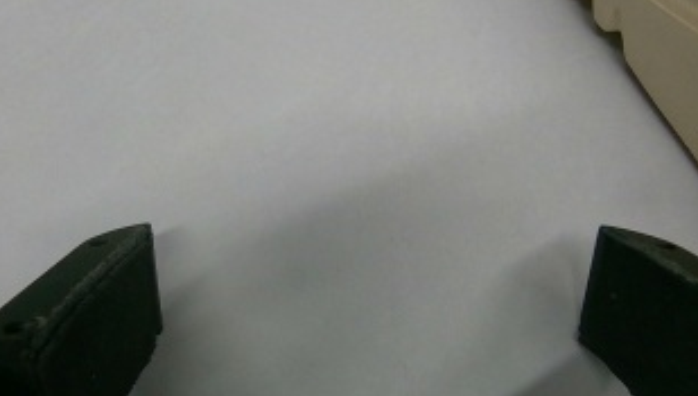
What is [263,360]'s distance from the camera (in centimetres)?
9.9

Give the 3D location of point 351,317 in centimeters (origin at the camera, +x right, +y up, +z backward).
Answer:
(0.0, -2.6, -10.4)

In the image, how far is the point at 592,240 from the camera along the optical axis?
11.4 centimetres

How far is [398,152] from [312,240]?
3.2 centimetres

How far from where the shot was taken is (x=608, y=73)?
0.137m

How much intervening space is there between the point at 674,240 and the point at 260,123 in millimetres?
102

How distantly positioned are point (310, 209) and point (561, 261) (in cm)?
5.8

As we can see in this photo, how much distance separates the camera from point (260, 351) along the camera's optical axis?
10.0 centimetres

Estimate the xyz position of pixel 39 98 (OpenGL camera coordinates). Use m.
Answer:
(-0.083, 0.027, -0.128)

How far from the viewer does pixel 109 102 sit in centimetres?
12.8

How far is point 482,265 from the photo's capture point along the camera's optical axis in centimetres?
11.0

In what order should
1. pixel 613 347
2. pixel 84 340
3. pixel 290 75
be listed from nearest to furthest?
pixel 84 340
pixel 613 347
pixel 290 75

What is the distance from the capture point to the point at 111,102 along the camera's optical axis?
0.420ft

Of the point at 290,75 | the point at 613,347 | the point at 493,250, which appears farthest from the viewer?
the point at 290,75

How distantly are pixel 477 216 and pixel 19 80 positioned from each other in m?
0.127

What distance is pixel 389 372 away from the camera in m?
0.099

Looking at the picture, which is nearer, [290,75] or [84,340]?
[84,340]

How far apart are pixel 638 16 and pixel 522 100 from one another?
3.4 cm

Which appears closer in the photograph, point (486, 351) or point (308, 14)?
point (486, 351)

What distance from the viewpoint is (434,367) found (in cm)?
10.0

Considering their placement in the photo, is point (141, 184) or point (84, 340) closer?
point (84, 340)

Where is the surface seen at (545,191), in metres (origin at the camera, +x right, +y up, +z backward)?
(0.047, 0.001, -0.120)

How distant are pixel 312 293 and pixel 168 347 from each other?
0.032 m
